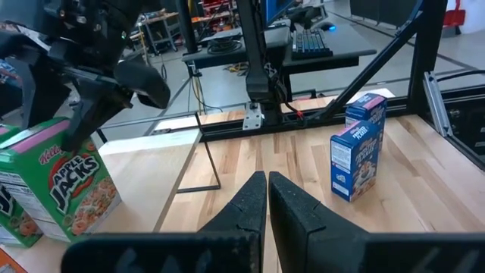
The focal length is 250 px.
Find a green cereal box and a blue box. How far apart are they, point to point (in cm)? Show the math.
Green cereal box: at (56, 180), depth ≈ 24.3 cm
Blue box: at (354, 144), depth ≈ 36.5 cm
Difference across the image ≈ 35.4 cm
Depth difference = 36.5 − 24.3 = 12.2 cm
Total distance = √(difference across the image² + depth difference²) = √(35.4² + 12.2²) = 37.4 cm
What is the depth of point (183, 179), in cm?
57.0
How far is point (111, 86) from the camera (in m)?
0.23
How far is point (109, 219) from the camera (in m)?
0.29
